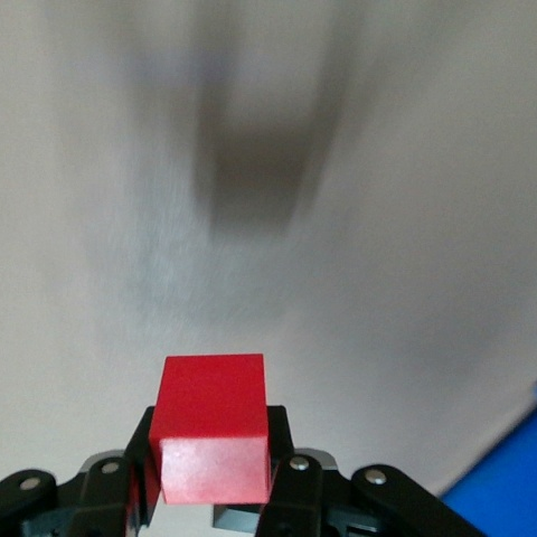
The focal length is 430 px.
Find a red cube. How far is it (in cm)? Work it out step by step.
Pixel: (210, 427)
Opposite edges: (209, 356), (209, 502)
Apparent size = 502 - 356 = 146 px
True size: about 5.0 cm
Depth = focal length * true size / apparent size = 430 * 5.0 / 146 = 14.7 cm
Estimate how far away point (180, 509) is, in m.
0.393
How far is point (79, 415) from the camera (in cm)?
29.9
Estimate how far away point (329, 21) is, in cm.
15.2
